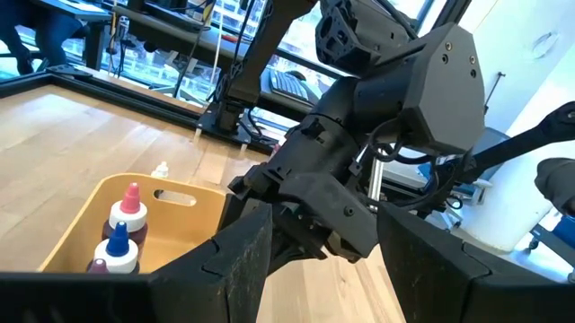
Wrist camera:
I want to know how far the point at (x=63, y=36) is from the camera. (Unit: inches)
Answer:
74.5 inches
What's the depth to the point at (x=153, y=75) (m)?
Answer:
2.798 metres
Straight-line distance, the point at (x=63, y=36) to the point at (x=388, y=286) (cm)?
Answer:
242.2 centimetres
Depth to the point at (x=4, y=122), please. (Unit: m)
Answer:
0.429 metres
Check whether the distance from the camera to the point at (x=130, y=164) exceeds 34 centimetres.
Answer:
yes
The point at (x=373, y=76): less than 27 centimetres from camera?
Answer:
yes
